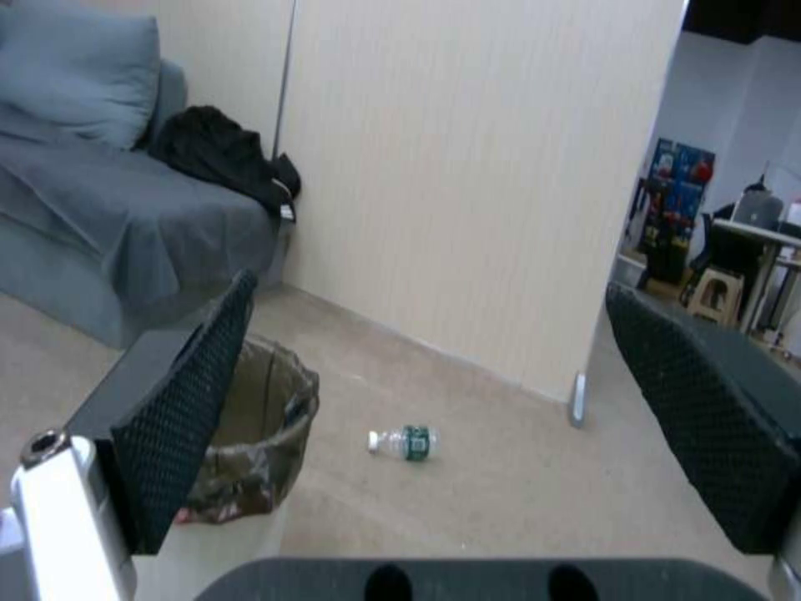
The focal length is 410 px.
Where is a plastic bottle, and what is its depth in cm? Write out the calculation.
Location: (413, 443)
Opposite edges: (368, 443), (439, 443)
Apparent span = 439 − 368 = 71 px
Physical span ≈ 17.0 cm
Depth = focal length × physical span ÷ apparent span = 410 × 17.0 ÷ 71 = 98.2 cm
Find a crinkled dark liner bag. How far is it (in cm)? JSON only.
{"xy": [249, 472], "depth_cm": 43.5}
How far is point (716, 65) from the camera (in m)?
6.70
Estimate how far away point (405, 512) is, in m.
0.84
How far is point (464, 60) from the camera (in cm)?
143.6
